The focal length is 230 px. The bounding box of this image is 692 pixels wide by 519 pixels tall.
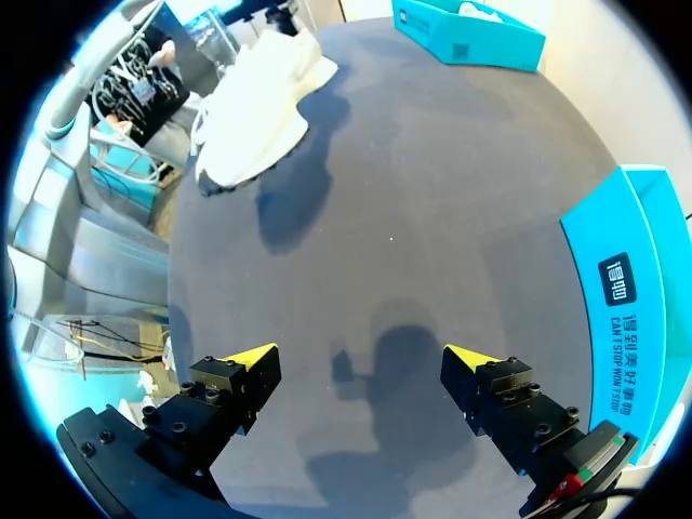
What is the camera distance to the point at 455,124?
0.923 ft

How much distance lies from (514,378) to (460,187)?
249 millimetres

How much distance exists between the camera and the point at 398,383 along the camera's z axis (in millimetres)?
218

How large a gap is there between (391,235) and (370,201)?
5.2 centimetres

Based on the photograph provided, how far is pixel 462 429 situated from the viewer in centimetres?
19.0

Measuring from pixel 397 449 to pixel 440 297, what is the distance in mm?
186

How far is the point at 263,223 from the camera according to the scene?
29.3 cm

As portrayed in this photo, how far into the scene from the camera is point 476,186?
25.4cm

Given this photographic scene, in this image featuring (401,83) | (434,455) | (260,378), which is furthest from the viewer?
(401,83)

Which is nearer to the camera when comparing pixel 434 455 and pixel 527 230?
pixel 434 455

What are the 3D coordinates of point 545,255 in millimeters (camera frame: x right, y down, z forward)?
(231, -13, 217)

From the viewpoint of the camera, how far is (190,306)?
0.287 m

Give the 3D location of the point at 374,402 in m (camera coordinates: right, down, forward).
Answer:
(0.015, 0.150, 0.217)

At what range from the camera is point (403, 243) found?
253 millimetres

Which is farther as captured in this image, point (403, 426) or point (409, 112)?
point (409, 112)

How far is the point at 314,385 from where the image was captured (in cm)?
23.2

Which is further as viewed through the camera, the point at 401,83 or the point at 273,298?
the point at 401,83

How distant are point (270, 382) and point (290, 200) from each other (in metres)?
0.254

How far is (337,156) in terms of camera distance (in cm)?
29.8

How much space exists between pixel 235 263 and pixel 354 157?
0.736 ft

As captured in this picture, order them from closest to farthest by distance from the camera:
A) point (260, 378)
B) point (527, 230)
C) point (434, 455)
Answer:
point (260, 378) < point (434, 455) < point (527, 230)

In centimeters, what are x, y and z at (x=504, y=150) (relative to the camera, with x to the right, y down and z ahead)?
(21.3, -17.2, 25.9)

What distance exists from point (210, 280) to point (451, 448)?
0.398m
